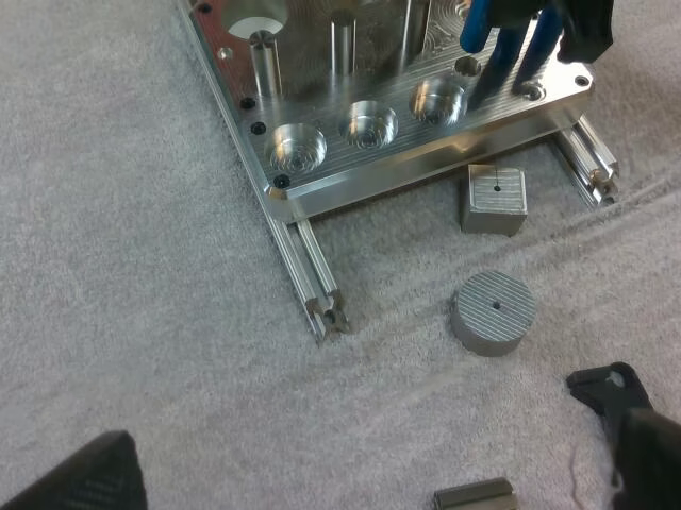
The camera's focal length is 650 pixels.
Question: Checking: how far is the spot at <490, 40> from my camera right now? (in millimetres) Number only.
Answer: 469

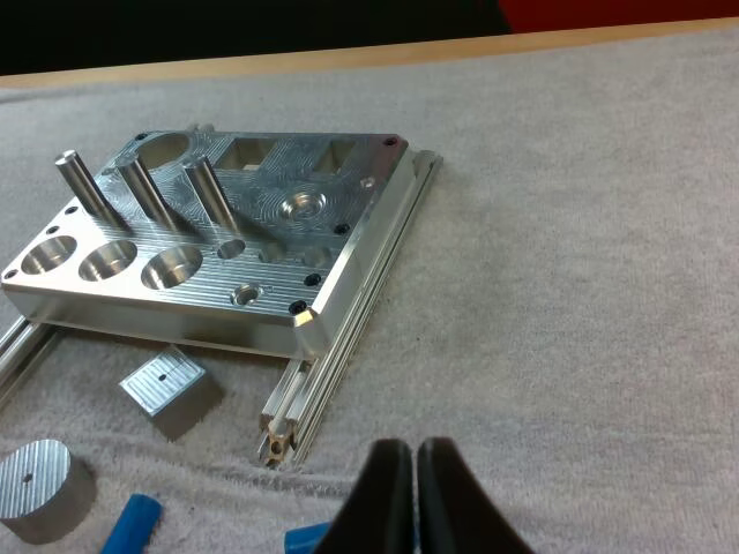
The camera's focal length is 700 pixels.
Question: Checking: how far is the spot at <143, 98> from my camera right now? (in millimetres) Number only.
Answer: 772

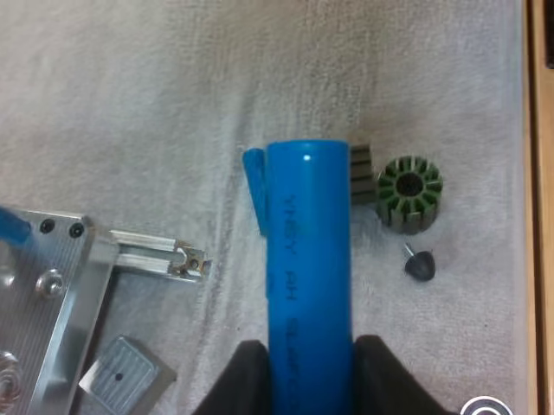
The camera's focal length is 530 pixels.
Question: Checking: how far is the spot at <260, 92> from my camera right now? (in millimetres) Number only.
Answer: 419

